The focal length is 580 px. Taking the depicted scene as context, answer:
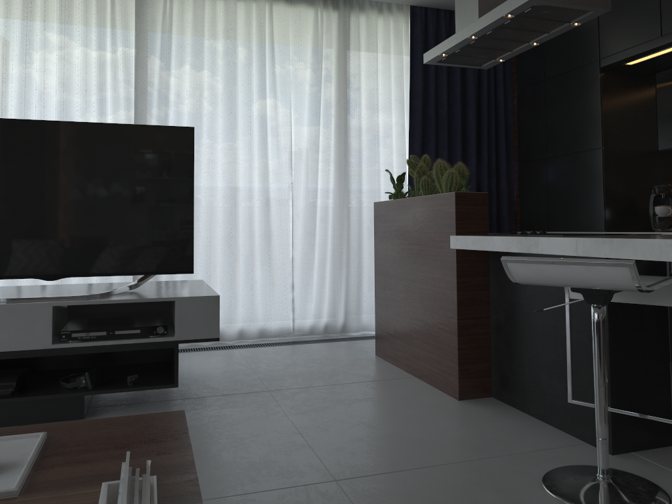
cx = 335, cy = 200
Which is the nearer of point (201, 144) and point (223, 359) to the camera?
point (223, 359)

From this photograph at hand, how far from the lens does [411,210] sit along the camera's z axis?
125 inches

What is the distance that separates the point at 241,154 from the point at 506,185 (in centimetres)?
218

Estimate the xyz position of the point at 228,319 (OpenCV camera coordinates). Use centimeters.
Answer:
(-76, 84, 408)

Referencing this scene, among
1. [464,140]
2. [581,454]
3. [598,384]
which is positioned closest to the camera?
[598,384]

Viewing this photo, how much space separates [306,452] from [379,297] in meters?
1.60

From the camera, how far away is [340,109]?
443cm

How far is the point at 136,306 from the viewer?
2.91 m

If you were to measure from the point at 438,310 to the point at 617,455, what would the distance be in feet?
3.39

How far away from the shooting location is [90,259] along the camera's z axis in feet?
8.58

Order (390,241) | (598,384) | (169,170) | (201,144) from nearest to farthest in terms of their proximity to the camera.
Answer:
(598,384) < (169,170) < (390,241) < (201,144)

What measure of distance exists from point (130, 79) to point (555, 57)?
3082 millimetres

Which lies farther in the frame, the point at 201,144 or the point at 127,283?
the point at 201,144

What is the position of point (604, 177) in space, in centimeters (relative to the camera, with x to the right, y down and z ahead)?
(179, -15, 388)

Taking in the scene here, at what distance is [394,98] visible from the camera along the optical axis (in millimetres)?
4602

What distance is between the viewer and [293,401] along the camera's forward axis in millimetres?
2684

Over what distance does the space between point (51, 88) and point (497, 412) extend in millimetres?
3380

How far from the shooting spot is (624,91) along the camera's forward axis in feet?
13.0

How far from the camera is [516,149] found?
481 centimetres

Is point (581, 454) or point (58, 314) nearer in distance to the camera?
point (581, 454)

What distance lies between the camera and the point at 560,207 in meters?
4.27

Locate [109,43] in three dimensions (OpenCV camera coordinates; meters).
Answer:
(-1.56, -1.08, 3.99)

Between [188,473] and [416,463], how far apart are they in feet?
3.61
